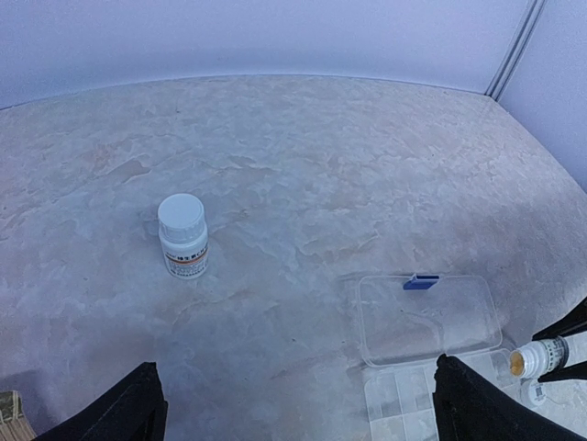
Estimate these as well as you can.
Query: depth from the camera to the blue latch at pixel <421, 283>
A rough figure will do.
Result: 0.25 metres
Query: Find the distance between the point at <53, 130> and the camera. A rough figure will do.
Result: 0.30 metres
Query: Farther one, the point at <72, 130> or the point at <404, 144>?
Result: the point at <404, 144>
